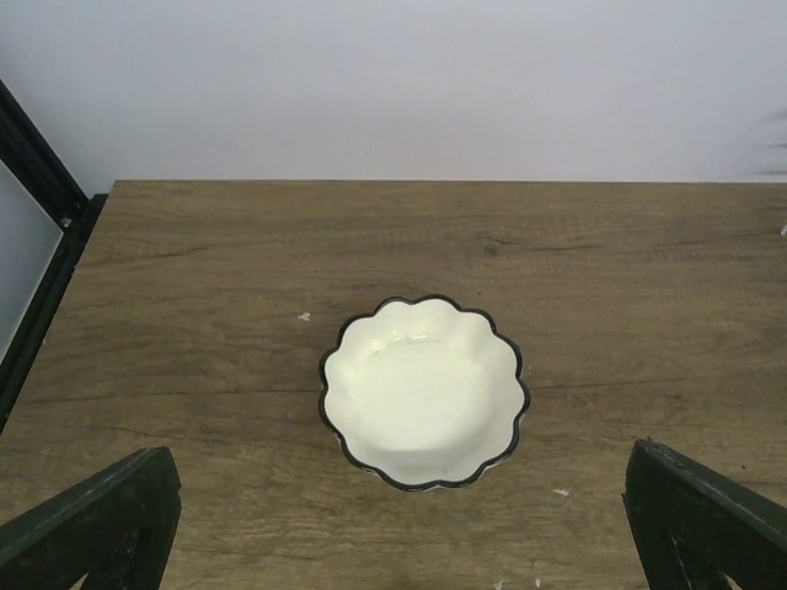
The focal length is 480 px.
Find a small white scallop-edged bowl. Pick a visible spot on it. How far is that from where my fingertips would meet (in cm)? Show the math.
Where the fingertips would meet: at (401, 474), depth ≈ 9.5 cm
Small white scallop-edged bowl: at (424, 400), depth ≈ 35.4 cm
Forward = object depth − fingertip depth = 35.4 − 9.5 = 25.9 cm
Right of the fingertips ≈ 1.9 cm
Down from the fingertips ≈ 3.9 cm
Total distance = √(forward² + right² + down²) = √(25.9² + 1.9² + 3.9²) = 26.3 cm
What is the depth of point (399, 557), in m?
0.306
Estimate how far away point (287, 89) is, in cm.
41.0
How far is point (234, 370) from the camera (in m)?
0.377
